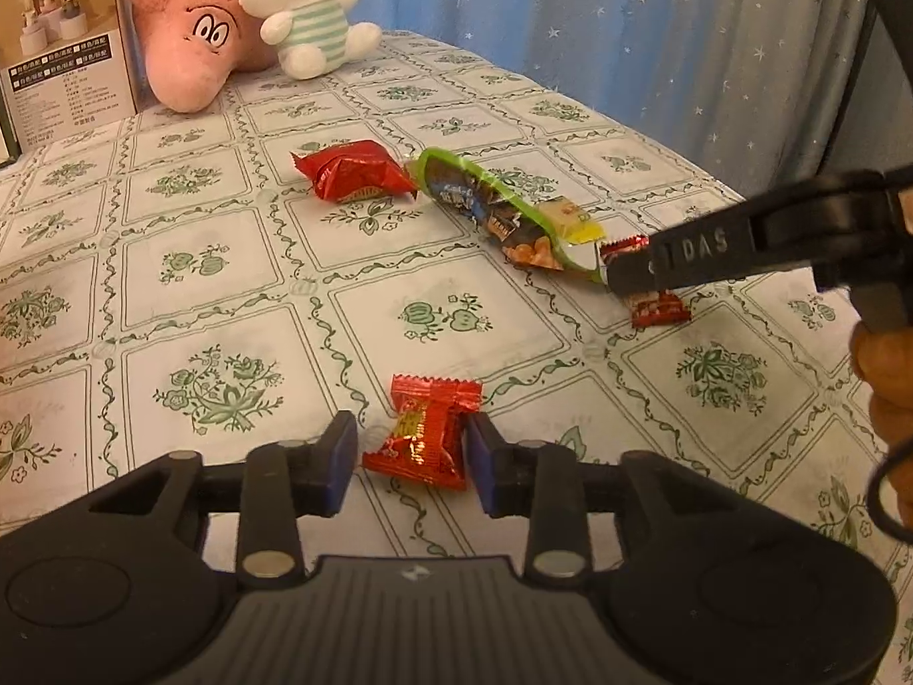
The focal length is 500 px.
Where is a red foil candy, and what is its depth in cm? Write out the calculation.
Location: (421, 450)
Edges: (412, 480), (431, 378)
Size in the image = √((431 − 412)² + (480 − 378)²) = 104 px
Actual size ≈ 3.3 cm
Depth = focal length × actual size ÷ size in the image = 500 × 3.3 ÷ 104 = 15.9 cm
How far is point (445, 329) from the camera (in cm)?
21.0
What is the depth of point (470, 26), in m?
0.711
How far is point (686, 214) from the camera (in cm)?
28.8
